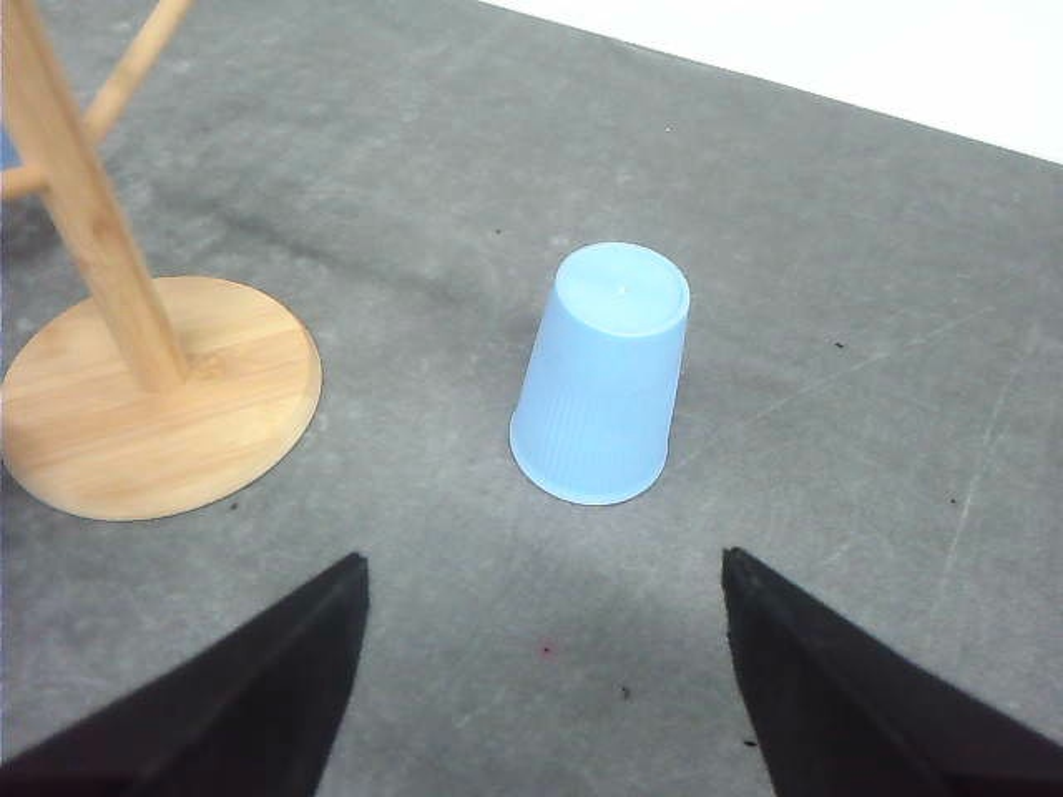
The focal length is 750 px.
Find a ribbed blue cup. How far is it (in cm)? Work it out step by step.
Position in the image: (592, 419)
Edges: (579, 502), (618, 242)
Apparent size = √((618 - 579)² + (502 - 242)²) = 263 px
True size ≈ 12.6 cm
Depth = focal length · true size / apparent size = 750 · 12.6 / 263 = 35.9 cm
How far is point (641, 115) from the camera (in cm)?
60.4
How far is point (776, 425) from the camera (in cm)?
41.6
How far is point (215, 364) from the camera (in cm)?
38.9
